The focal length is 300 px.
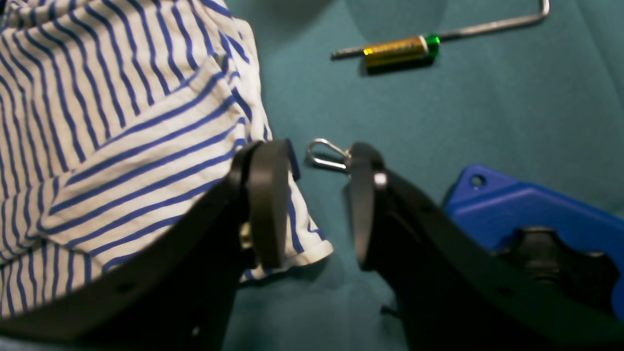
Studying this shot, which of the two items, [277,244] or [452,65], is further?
[452,65]

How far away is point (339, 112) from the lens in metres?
0.220

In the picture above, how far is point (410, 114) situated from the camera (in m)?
0.207

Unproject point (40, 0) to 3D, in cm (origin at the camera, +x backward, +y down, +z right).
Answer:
(-28.3, -16.6, -25.8)

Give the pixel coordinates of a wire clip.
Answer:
(323, 153)

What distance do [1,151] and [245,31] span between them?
0.955ft

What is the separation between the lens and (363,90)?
216 millimetres

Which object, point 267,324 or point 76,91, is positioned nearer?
point 267,324

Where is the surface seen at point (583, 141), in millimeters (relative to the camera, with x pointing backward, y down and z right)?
(-180, -21, 168)

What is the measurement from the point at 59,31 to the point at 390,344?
1.301ft

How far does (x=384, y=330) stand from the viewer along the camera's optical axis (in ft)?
0.669

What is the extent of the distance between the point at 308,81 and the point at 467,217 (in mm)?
145

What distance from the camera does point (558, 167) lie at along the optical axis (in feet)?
0.598

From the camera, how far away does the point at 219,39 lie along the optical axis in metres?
0.242

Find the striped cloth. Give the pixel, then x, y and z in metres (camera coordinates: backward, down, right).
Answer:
(104, 125), at (-0.271, -0.046, -0.187)

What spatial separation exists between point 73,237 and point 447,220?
31.3cm

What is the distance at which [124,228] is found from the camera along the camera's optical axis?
0.251m

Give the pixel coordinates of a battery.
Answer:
(400,49)

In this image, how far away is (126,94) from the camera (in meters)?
0.267

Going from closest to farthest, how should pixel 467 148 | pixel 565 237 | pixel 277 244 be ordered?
1. pixel 277 244
2. pixel 565 237
3. pixel 467 148

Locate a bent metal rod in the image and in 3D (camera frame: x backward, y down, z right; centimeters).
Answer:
(500, 24), at (-19.5, -10.0, 12.5)
